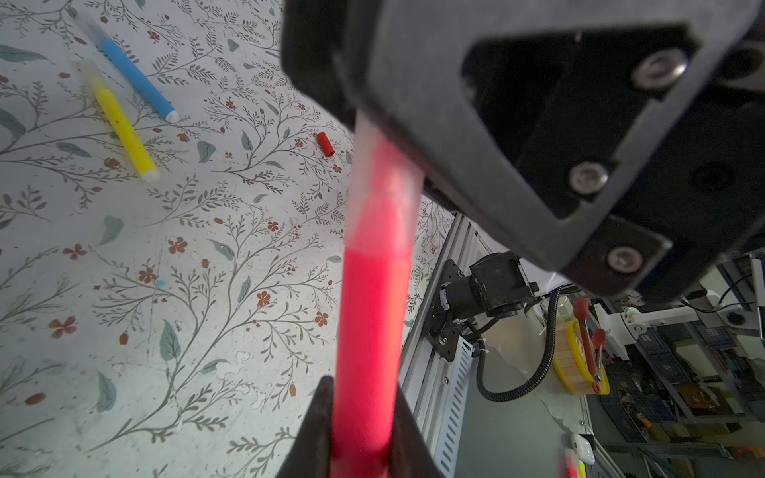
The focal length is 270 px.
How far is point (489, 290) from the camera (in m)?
0.40
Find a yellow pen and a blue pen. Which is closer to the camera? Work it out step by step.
Yellow pen: at (144, 165), depth ≈ 26.1 cm
Blue pen: at (83, 20), depth ≈ 29.6 cm
Compare the depths: 26.1 < 29.6
Closer: yellow pen
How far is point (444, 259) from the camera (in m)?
0.57
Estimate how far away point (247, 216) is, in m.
0.32
